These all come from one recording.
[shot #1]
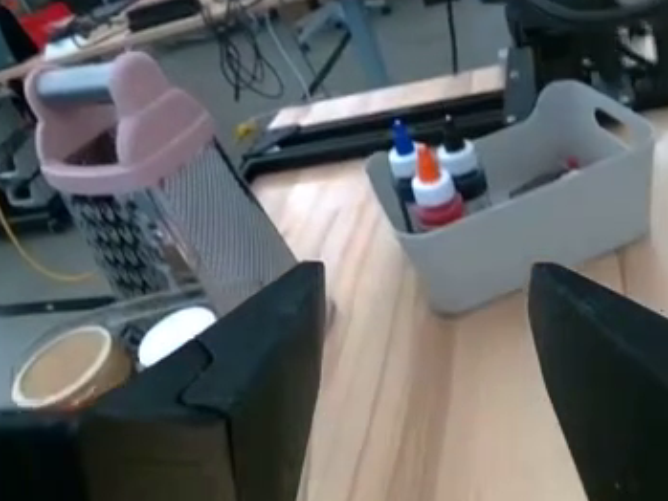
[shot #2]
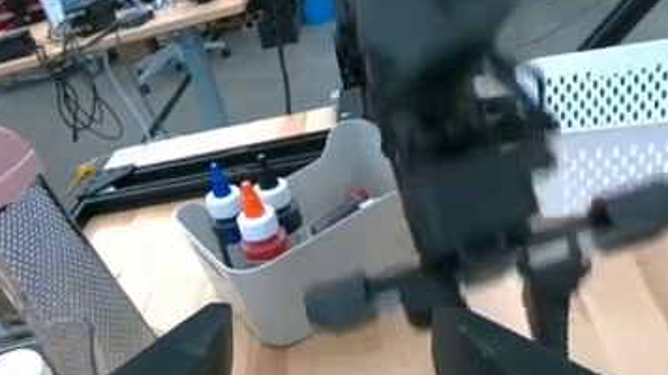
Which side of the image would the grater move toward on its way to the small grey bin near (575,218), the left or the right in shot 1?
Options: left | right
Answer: right
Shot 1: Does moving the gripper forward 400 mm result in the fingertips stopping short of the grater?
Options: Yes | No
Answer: No
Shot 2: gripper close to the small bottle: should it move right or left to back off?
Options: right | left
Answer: right
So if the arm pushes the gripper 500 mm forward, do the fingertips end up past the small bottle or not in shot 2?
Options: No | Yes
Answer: Yes
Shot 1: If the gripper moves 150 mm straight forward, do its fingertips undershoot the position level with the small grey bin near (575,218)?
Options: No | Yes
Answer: Yes
